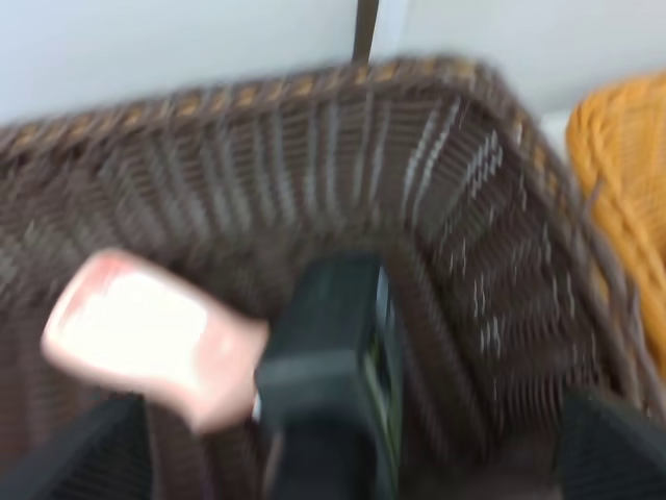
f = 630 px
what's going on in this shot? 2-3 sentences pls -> The camera is looking down into a dark brown woven basket holding a pale pink item and a dark, blocky item next to each other. Part of an orange woven item shows outside the basket on the right, against a pale background. Dark gripper fingers show at the bottom corners.
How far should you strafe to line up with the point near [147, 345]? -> left 0.090 metres
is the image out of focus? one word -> Yes
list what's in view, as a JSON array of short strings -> ["dark brown woven basket", "pale pink object", "dark blocky object", "orange woven item", "dark gripper fingers"]
